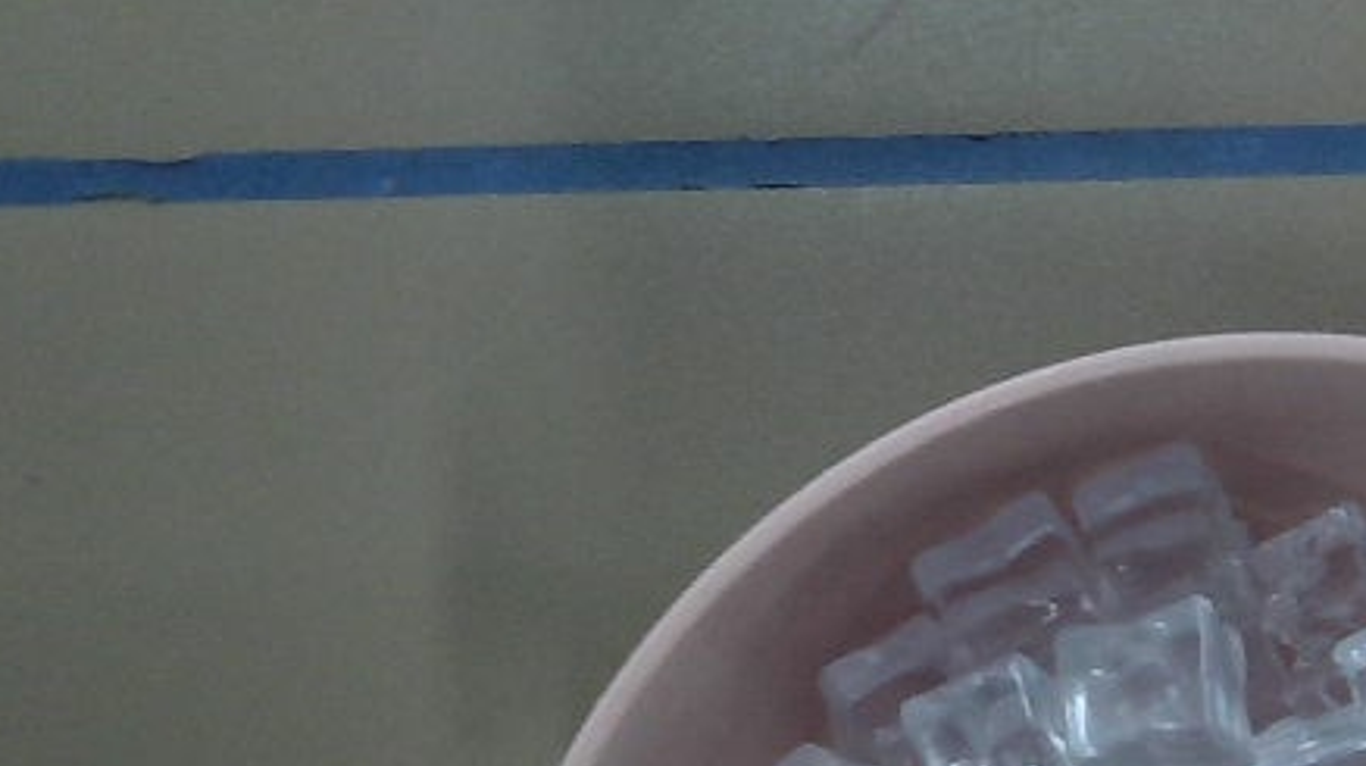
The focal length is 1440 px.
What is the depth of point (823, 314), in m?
0.29
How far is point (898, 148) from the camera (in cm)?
28.8
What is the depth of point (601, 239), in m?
0.29
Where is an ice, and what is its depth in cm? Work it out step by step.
Pixel: (1008, 583)
Edge pixels: (943, 626), (1079, 549)
Apparent size = sqrt((1079 - 943)^2 + (626 - 549)^2) = 156 px
Physical size: about 2.4 cm
Depth = focal length * physical size / apparent size = 1440 * 2.4 / 156 = 22.2 cm
